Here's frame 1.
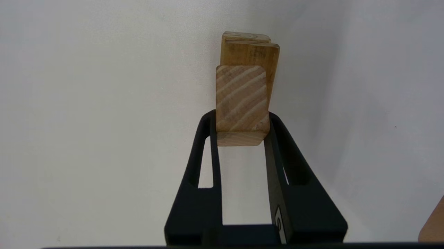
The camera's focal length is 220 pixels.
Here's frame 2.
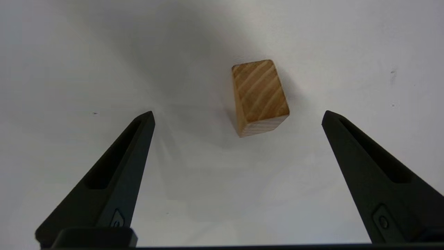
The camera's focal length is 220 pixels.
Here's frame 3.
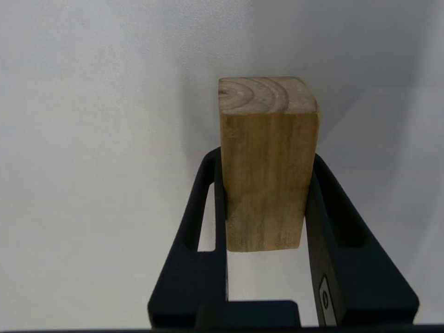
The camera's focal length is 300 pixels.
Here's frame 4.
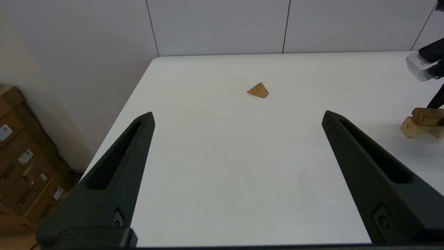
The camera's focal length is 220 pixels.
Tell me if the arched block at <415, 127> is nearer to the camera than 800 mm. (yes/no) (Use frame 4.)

Yes.

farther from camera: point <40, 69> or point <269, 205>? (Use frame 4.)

Point <40, 69>.

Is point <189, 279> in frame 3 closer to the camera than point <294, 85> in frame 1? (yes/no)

Yes.

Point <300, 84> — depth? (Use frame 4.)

566 mm.

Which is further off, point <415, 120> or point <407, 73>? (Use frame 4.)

Point <407, 73>.

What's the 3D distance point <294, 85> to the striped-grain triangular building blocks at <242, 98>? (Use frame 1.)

72 mm.

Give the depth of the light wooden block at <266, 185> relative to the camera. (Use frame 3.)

96 mm.

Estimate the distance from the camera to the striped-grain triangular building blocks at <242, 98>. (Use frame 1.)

111 mm.

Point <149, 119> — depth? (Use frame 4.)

112 mm.

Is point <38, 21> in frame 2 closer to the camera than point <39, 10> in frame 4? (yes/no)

Yes.

